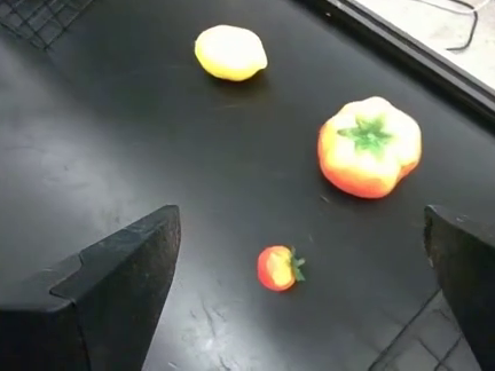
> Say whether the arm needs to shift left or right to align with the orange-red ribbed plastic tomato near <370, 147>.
right
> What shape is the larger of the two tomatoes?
It is a squat, rounded shape with bulging lobes.
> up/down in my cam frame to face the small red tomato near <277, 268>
down
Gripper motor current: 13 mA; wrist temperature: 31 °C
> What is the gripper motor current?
The gripper motor current is 13 mA.
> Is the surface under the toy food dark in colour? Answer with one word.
Yes
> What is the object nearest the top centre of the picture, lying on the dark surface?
It is a yellow lemon, probably a toy one.
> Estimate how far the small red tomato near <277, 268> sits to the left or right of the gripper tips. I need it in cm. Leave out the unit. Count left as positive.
+1.0
